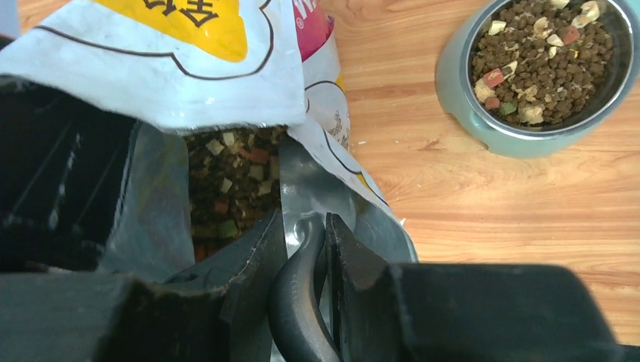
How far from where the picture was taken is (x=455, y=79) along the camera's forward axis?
11.75 inches

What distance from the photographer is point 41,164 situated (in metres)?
0.098

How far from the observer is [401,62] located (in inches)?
13.87

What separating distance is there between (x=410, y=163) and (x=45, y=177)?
1.046 feet

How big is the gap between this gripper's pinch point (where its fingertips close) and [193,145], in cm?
16.7

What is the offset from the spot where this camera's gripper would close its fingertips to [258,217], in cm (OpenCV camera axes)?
(-4.4, 1.5, 12.8)

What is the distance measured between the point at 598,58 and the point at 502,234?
17.9 centimetres

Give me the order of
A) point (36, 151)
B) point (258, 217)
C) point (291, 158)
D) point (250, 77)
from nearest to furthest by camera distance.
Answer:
point (36, 151)
point (250, 77)
point (291, 158)
point (258, 217)

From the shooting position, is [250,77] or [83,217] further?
[250,77]

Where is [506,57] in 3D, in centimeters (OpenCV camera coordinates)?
(16.7, -10.7, 28.3)

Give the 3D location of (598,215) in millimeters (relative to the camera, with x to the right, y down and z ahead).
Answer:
(275, 35, 312)

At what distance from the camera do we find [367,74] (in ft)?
1.189

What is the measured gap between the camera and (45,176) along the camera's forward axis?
0.099 meters

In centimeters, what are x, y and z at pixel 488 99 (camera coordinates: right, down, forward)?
(15.9, -7.3, 29.7)

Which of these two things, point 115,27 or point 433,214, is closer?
point 115,27

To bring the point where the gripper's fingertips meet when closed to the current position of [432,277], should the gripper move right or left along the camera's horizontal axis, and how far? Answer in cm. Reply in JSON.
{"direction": "right", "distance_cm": 1.8}

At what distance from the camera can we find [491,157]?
1.097 feet

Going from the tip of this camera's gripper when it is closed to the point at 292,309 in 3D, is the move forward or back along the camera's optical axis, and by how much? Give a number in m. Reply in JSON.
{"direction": "back", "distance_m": 0.061}

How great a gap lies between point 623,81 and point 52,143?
37.1 cm

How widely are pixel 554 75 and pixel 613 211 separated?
0.150m

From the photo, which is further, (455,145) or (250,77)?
(455,145)

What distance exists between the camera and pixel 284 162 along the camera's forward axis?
0.169 metres

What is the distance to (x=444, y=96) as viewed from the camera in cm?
32.7

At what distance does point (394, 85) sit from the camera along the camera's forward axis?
1.167ft

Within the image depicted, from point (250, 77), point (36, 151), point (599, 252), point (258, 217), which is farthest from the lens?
point (599, 252)

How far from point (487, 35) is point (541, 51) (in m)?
0.048

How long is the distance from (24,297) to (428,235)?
361mm
